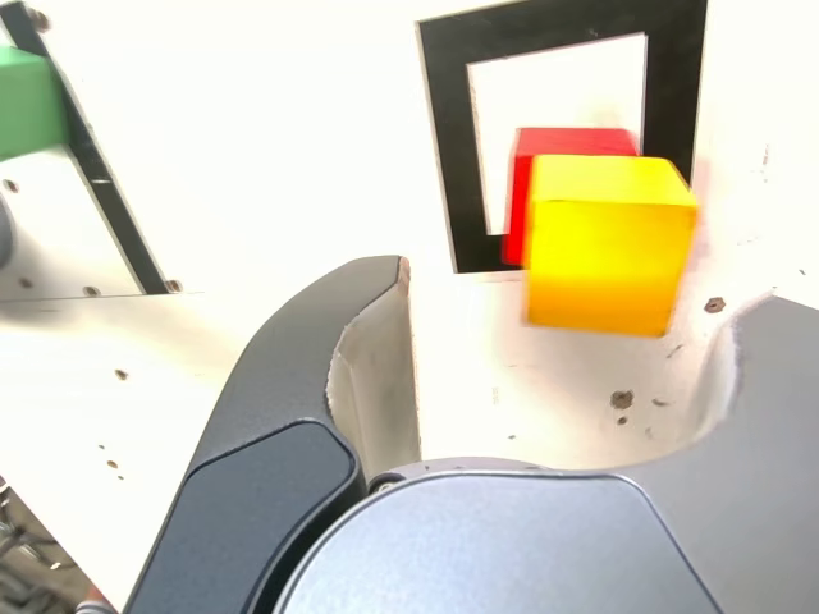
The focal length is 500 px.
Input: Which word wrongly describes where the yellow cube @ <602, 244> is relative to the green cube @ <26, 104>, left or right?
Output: left
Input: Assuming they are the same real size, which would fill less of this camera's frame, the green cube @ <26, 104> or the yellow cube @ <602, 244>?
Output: the green cube
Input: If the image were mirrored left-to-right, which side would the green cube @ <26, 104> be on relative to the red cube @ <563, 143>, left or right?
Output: right
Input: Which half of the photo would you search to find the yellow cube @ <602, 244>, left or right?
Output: right
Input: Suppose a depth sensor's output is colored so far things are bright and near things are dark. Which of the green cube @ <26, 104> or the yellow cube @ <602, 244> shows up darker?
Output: the yellow cube
